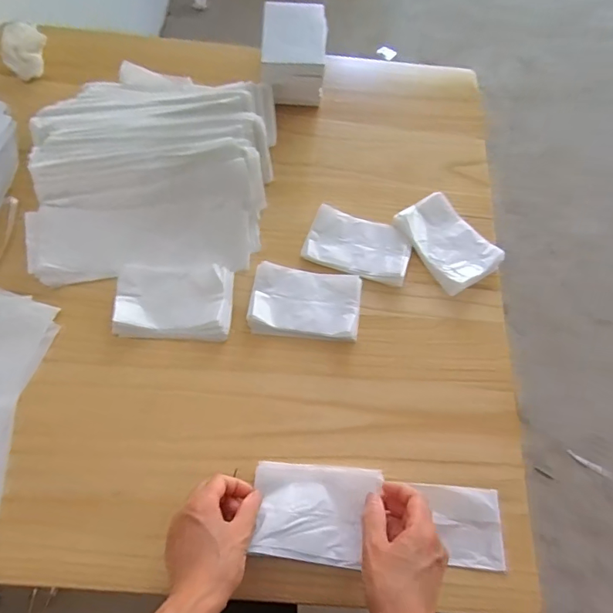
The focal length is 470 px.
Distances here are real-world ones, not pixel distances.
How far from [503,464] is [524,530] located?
0.064 metres

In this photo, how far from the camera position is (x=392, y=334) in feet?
1.803

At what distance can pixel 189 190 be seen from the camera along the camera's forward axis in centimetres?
57.1

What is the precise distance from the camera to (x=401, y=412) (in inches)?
20.29

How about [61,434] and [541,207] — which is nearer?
[61,434]

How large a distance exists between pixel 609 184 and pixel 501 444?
1.099m

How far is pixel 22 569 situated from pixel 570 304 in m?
1.238

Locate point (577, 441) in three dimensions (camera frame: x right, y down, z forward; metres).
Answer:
(0.645, 0.321, 1.121)

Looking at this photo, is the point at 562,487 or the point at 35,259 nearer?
the point at 35,259

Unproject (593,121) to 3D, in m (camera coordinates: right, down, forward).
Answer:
(0.819, -0.528, 1.343)

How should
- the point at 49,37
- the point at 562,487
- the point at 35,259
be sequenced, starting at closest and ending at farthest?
the point at 35,259 < the point at 49,37 < the point at 562,487

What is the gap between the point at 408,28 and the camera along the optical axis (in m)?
1.497

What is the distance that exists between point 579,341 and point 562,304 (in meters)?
0.106

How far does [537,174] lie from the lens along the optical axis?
1364 mm

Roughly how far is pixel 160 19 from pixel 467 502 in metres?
1.484

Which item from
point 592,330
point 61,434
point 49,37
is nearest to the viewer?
point 61,434

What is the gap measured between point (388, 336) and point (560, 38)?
1388mm

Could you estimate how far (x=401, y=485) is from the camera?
1.442ft

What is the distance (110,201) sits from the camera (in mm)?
568

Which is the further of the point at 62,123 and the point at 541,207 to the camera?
the point at 541,207

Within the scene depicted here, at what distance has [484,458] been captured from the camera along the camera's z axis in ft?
1.630

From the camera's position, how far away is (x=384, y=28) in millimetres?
1509

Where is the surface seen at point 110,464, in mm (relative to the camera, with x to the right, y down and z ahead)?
(-207, 166, 494)
